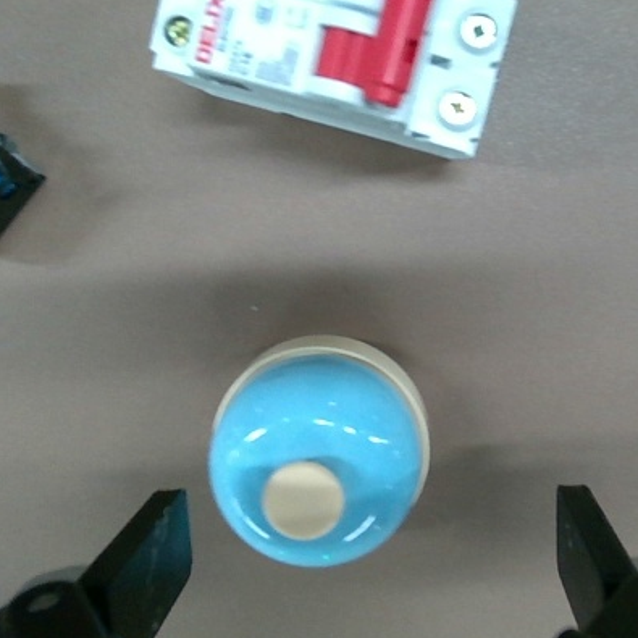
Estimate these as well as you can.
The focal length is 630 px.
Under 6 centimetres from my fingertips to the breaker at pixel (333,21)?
no
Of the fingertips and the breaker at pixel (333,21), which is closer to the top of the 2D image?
the breaker at pixel (333,21)
